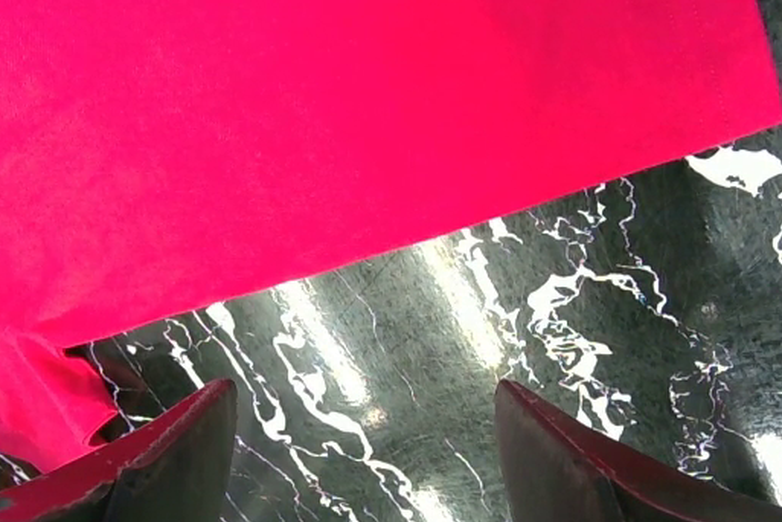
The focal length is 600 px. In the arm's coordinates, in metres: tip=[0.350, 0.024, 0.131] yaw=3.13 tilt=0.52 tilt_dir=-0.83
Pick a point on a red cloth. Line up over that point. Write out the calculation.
Red cloth: pixel (131, 133)
Spot straight below the gripper: (473, 231)
Error right in the picture: about -0.163 m
Error up in the picture: about 0.030 m
Picture right, in the arm's axes = (cos(yaw), sin(yaw)) = (cos(3.13), sin(3.13)) = (-1.000, 0.012)
Picture up, in the arm's axes = (-sin(yaw), cos(yaw)) = (-0.012, -1.000)
Move = error right * picture right + error up * picture up = -0.163 * (-1.000, 0.012) + 0.030 * (-0.012, -1.000) = (0.163, -0.032) m
Goal = tip + move = (0.350, 0.024) + (0.163, -0.032) = (0.513, -0.008) m
Length of the move = sqrt(0.163^2 + (-0.032)^2) = 0.166 m
Already lined up (within 0.02 m)? 0.166 >= 0.02, so no
